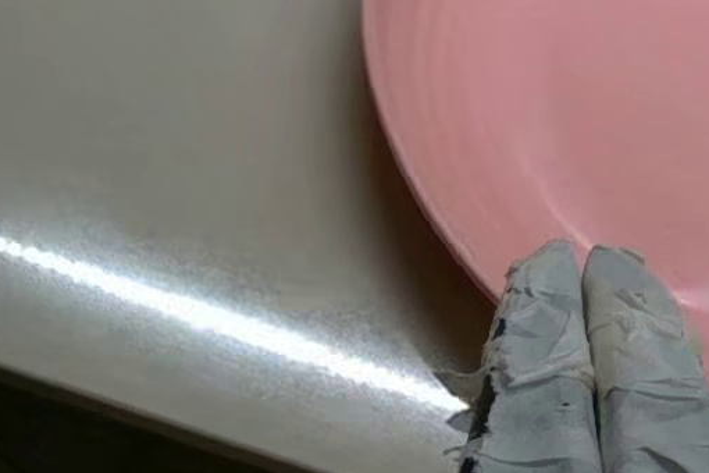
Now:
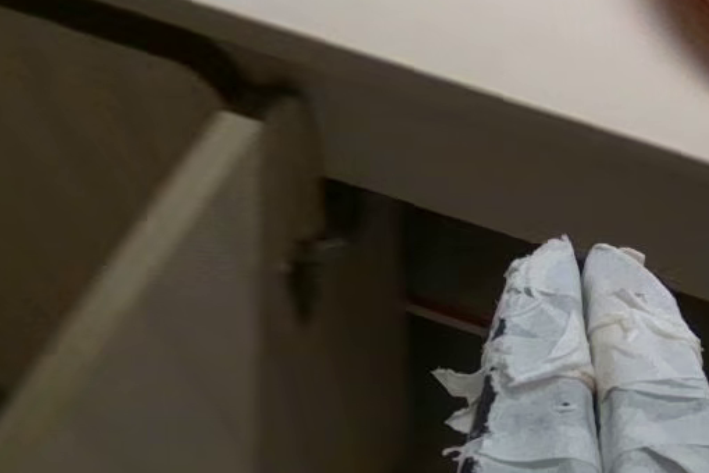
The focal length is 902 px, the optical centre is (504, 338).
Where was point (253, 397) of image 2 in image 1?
out of view
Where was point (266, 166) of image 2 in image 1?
out of view
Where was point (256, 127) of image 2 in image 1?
out of view
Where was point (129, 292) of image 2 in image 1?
out of view
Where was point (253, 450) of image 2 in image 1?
out of view
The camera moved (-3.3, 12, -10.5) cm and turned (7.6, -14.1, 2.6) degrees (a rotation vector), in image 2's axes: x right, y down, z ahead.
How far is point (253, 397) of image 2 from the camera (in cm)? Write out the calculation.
In image 1: out of view, so can't triangulate
Depth ≈ 43.5 cm
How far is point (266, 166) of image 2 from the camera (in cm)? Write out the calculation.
In image 1: out of view, so can't triangulate
Depth ≈ 34.7 cm
